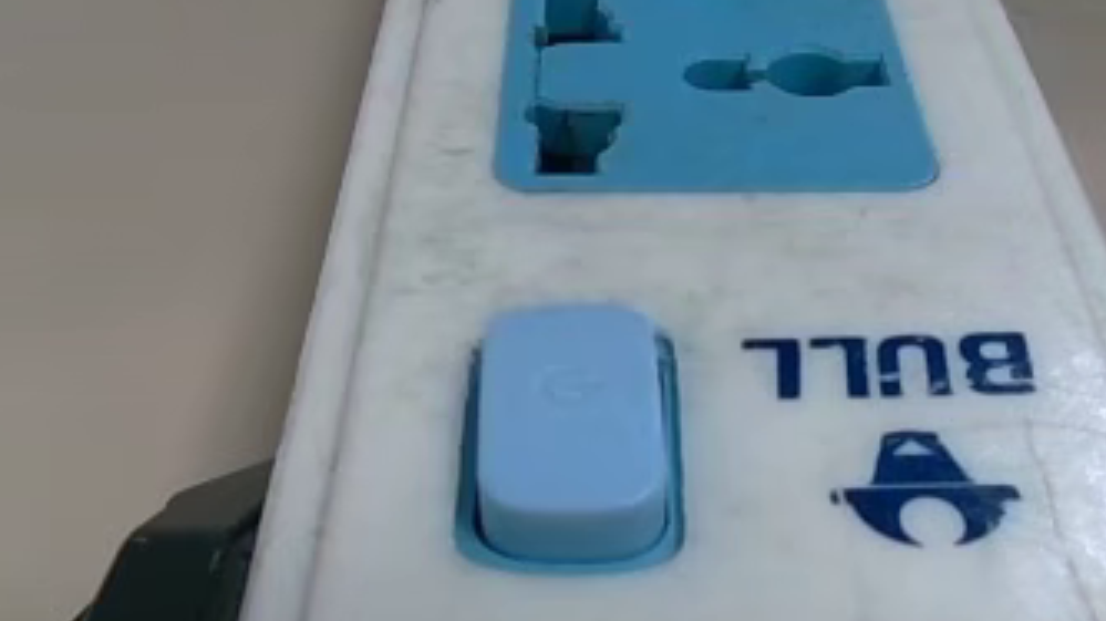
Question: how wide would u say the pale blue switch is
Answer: 1.1 centimetres

